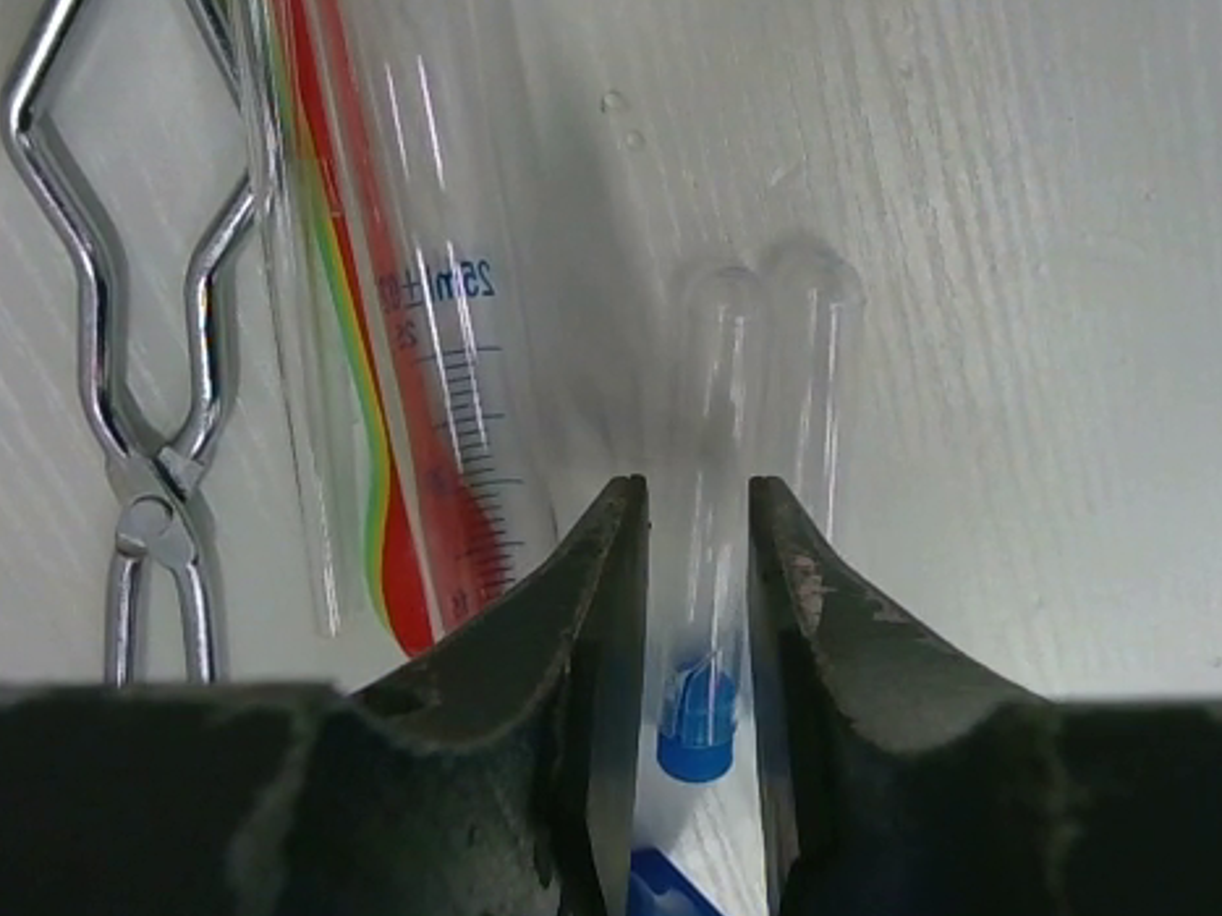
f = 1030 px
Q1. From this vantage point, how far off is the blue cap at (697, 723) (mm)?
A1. It's roughly 169 millimetres from the lens.

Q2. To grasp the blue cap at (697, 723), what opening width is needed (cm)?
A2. About 1.2 centimetres, judging by the image.

